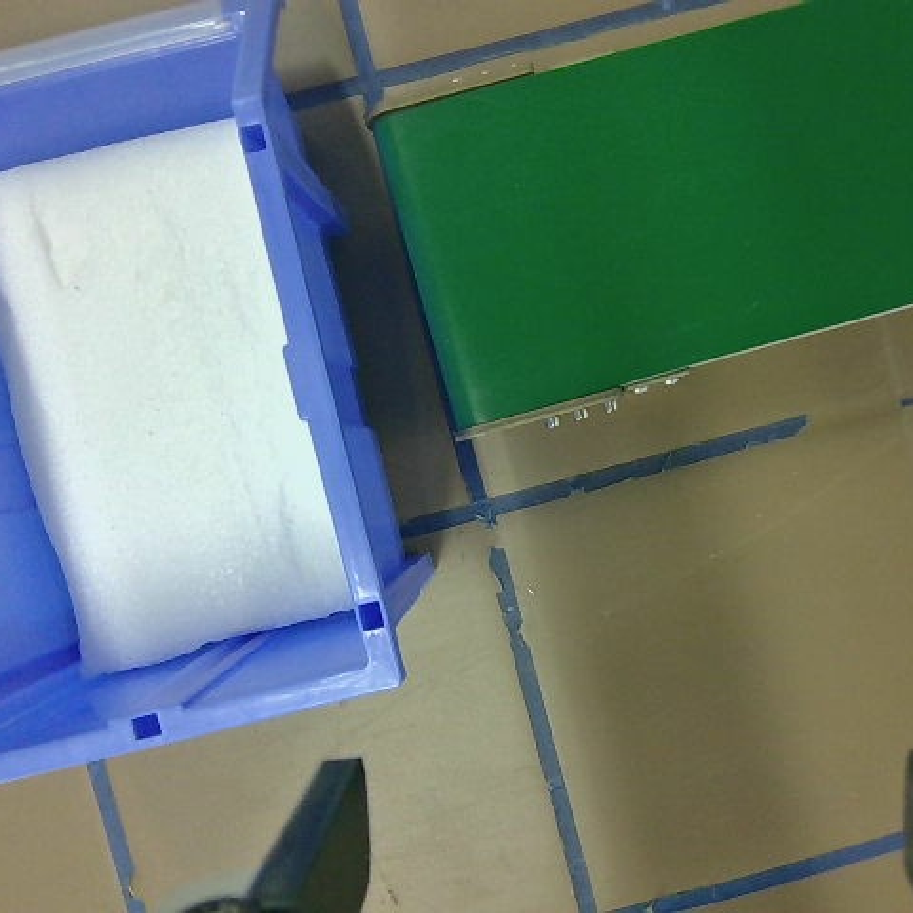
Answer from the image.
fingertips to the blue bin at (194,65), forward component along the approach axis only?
27.0 cm
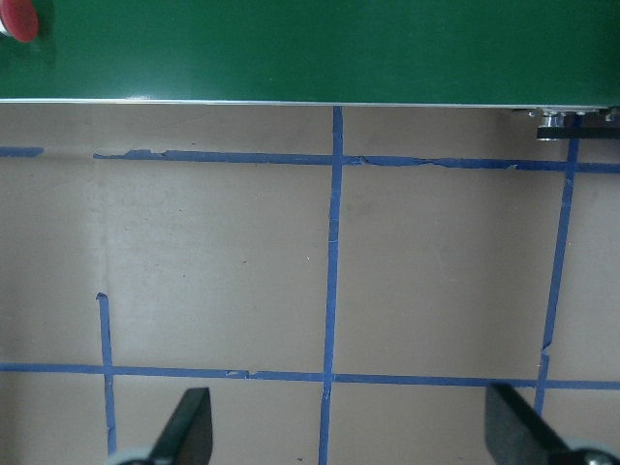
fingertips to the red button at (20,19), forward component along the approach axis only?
21.9 cm
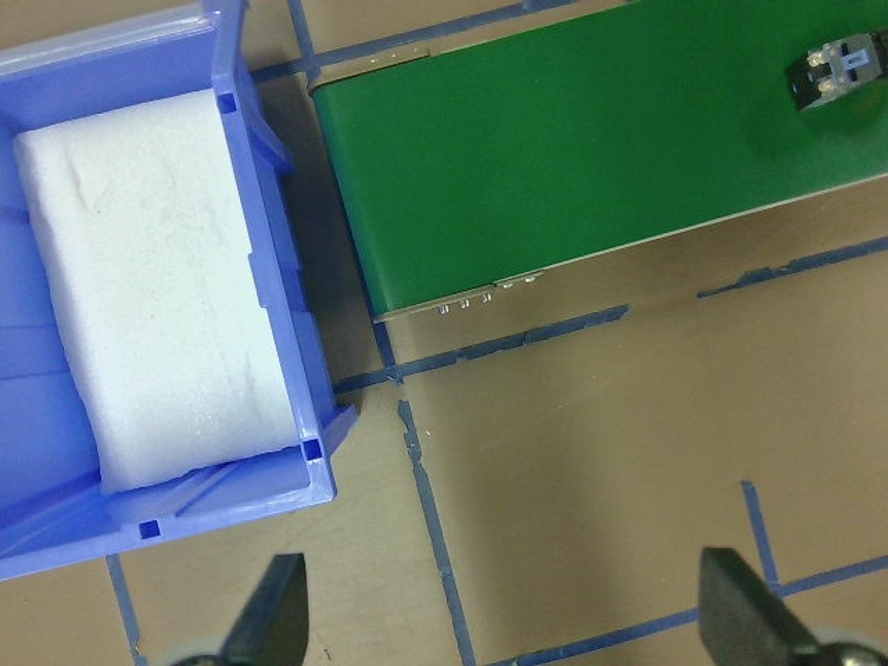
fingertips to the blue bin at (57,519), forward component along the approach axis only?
23.4 cm
